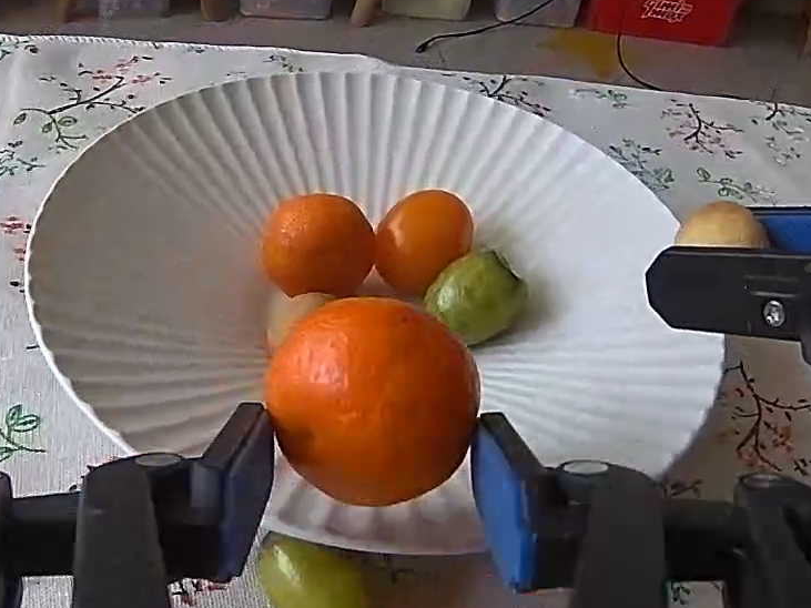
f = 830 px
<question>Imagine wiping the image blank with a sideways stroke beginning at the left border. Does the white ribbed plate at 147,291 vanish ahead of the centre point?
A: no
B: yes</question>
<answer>B: yes</answer>
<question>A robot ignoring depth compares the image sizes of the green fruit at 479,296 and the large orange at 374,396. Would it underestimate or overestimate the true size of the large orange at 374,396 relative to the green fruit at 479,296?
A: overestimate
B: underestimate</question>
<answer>A: overestimate</answer>
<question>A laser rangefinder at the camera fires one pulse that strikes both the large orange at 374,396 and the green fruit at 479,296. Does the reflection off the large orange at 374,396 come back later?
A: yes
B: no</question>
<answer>B: no</answer>
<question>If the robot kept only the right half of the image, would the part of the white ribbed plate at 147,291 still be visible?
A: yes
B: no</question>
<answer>B: no</answer>
